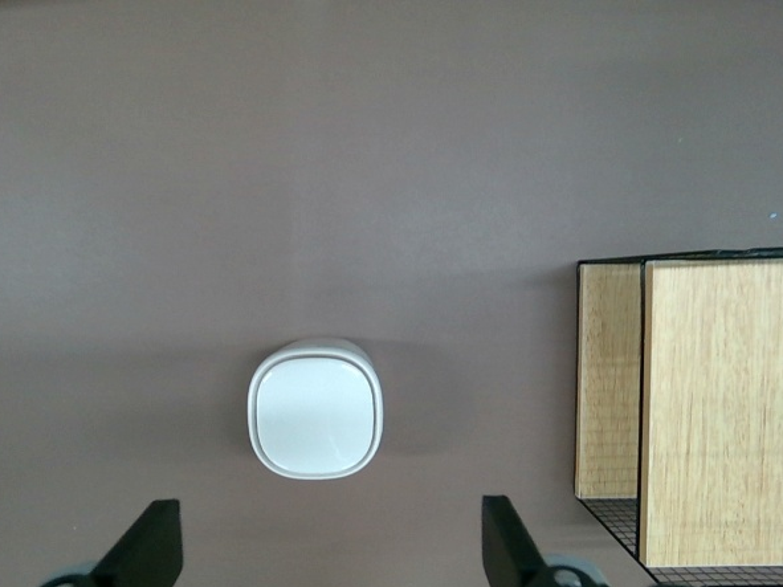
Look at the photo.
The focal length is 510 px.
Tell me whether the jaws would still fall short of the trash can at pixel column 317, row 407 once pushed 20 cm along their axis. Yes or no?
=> Yes.
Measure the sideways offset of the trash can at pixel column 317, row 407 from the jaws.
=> Left 4.2 cm.
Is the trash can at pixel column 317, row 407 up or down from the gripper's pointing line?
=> Down.
